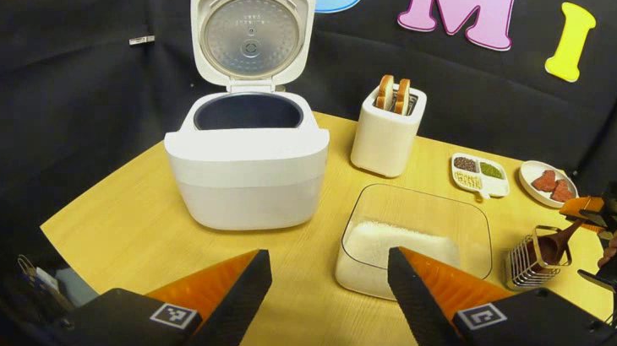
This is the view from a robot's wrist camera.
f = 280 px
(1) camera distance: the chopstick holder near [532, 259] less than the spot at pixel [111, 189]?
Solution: Yes
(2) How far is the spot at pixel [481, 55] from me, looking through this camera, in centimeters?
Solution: 58.6 cm
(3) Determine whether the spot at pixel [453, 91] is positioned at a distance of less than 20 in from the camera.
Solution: No
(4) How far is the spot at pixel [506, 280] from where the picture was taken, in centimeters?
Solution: 34.5 cm
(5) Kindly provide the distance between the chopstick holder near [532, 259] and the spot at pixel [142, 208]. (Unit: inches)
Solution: 27.4 in
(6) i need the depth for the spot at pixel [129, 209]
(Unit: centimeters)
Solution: 44.6 cm
